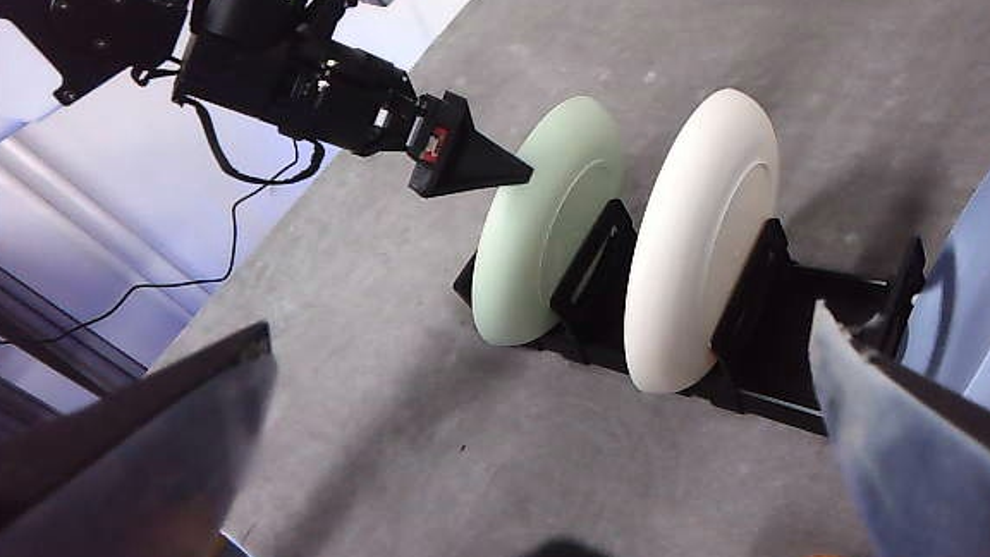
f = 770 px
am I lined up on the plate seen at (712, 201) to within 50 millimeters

Nope.

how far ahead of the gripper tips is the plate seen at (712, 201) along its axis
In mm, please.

254 millimeters.

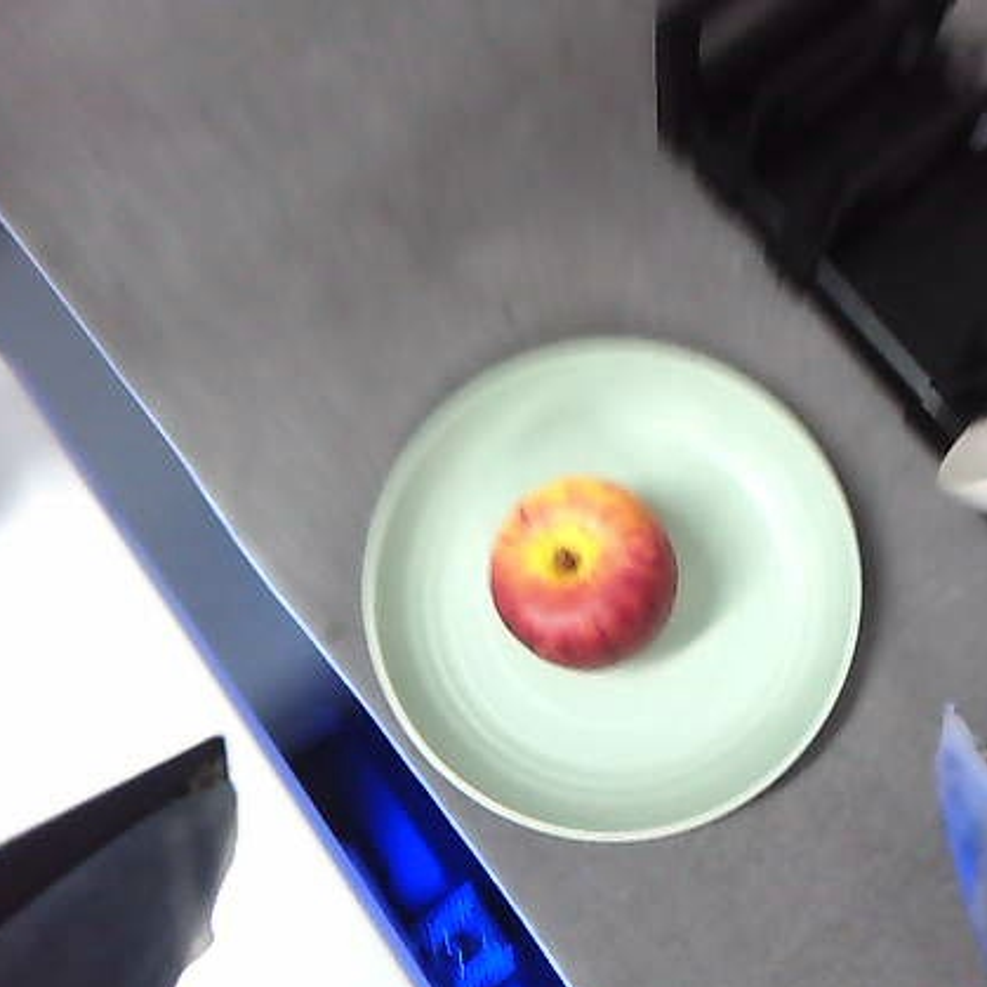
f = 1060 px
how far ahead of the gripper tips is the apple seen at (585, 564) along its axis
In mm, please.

244 millimeters.

